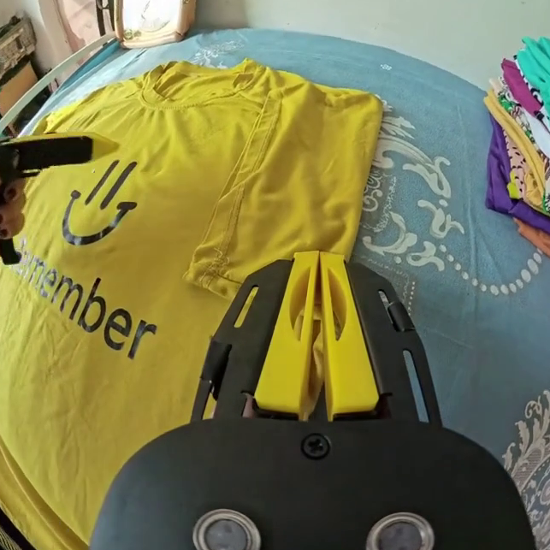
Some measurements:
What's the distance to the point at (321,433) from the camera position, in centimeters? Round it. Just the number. 5
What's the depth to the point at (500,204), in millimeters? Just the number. 197
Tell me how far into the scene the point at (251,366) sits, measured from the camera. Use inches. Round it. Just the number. 3
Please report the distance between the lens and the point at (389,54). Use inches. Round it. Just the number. 14
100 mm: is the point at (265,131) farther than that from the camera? Yes
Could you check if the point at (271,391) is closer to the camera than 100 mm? Yes
